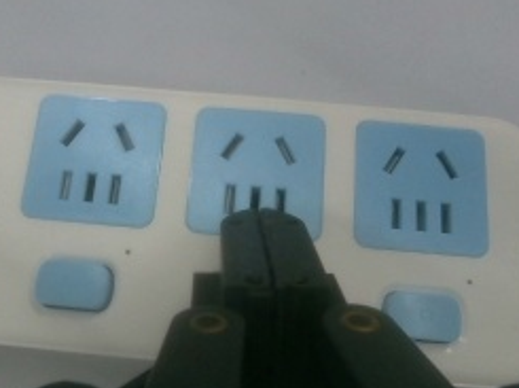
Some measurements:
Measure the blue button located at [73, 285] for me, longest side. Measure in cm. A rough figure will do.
2 cm
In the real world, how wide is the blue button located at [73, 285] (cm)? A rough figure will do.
1 cm
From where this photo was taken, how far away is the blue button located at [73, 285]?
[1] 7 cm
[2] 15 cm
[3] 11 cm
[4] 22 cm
3
